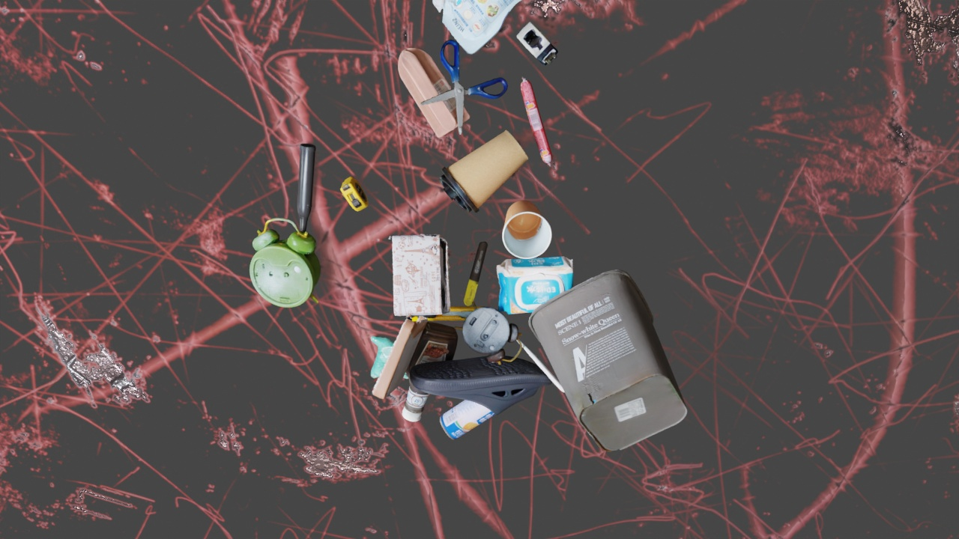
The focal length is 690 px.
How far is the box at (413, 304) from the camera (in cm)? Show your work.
Opposite edges: (406, 235), (384, 399)
Physical size across the view ≈ 27.4 cm
Size in the image = sqrt((406 - 384)^2 + (399 - 235)^2) = 165 px
Depth = focal length * physical size / size in the image = 690 * 27.4 / 165 = 114.6 cm
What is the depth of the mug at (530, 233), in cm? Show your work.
Opposite edges: (526, 200), (526, 259)
Physical size across the view ≈ 9.8 cm
Size in the image = 259 - 200 = 59 px
Depth = focal length * physical size / size in the image = 690 * 9.8 / 59 = 114.6 cm
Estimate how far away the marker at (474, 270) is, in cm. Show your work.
Opposite edges: (482, 241), (468, 307)
Physical size across the view ≈ 12.0 cm
Size in the image = sqrt((482 - 468)^2 + (307 - 241)^2) = 67 px
Depth = focal length * physical size / size in the image = 690 * 12.0 / 67 = 123.6 cm
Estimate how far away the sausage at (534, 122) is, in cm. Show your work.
Opposite edges: (522, 77), (548, 166)
Physical size across the view ≈ 15.3 cm
Size in the image = sqrt((548 - 522)^2 + (166 - 77)^2) = 93 px
Depth = focal length * physical size / size in the image = 690 * 15.3 / 93 = 113.5 cm
